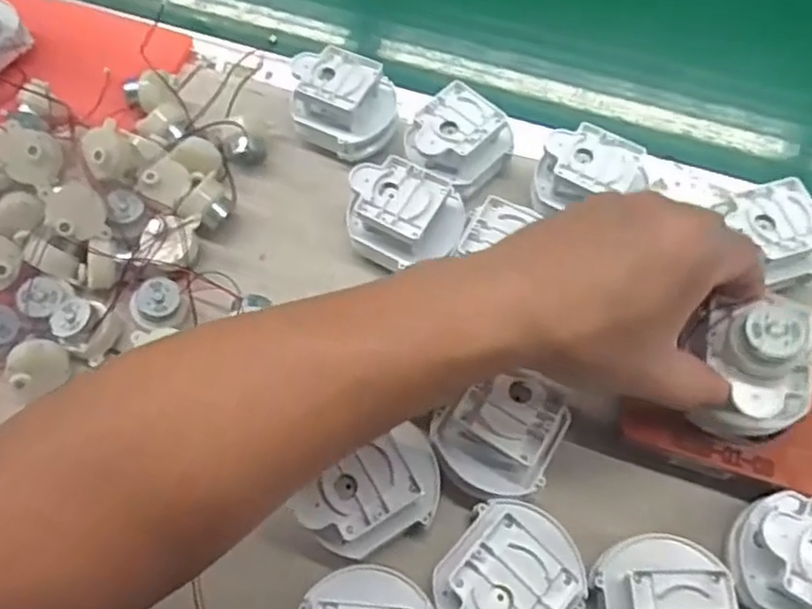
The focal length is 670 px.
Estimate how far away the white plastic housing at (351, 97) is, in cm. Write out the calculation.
Edge pixels: (344, 49), (344, 161)
True span ≈ 7.5 cm
Apparent span = 161 - 49 = 112 px
Depth = focal length × true span / apparent span = 670 × 7.5 / 112 = 44.9 cm
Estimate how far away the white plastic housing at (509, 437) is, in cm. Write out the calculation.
Edge pixels: (429, 428), (568, 427)
True span ≈ 7.1 cm
Apparent span = √((568 - 429)² + (428 - 427)²) = 139 px
Depth = focal length × true span / apparent span = 670 × 7.1 / 139 = 34.2 cm
